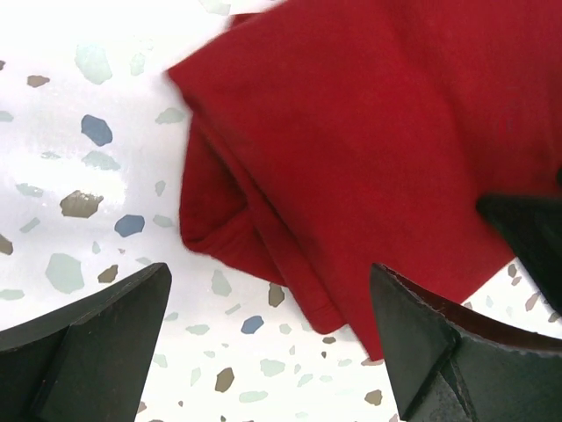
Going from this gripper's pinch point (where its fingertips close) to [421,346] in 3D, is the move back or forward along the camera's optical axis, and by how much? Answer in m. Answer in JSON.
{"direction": "back", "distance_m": 0.056}

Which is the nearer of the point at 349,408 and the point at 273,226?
the point at 273,226

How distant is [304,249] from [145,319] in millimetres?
104

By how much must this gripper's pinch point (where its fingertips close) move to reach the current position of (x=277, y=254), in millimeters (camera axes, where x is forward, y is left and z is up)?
(56, -3, 0)

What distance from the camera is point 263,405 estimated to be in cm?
24.9

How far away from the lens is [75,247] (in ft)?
0.594

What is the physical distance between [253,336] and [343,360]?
3.03 inches

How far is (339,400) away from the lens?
0.268 meters

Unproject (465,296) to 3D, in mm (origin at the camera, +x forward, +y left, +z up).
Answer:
(238, -125, -58)

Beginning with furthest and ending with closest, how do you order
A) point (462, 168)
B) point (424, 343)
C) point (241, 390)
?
point (241, 390) > point (462, 168) > point (424, 343)

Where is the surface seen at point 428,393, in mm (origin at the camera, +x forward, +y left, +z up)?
(89, -37, -47)

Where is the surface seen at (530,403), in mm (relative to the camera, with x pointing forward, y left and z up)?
(56, -40, -31)

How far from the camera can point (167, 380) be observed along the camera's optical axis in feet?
0.724

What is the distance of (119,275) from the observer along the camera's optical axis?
7.56 inches

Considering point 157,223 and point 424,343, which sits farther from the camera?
point 157,223

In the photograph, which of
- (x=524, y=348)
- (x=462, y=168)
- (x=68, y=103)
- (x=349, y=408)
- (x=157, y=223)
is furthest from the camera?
(x=349, y=408)

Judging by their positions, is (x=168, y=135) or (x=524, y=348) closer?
(x=524, y=348)

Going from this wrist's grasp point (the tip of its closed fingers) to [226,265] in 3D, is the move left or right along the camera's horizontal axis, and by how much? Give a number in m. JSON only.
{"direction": "left", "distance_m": 0.028}

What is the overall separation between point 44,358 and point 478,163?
0.769 ft

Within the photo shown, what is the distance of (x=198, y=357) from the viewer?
222mm

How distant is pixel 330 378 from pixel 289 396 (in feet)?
0.110

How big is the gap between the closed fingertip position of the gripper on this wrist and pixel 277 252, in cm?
5.6

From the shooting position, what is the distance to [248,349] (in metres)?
0.231

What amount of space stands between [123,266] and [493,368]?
0.183m

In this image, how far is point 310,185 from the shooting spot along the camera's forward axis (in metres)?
0.192

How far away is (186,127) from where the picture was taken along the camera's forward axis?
17.8 centimetres

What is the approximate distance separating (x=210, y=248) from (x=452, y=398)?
0.147 meters
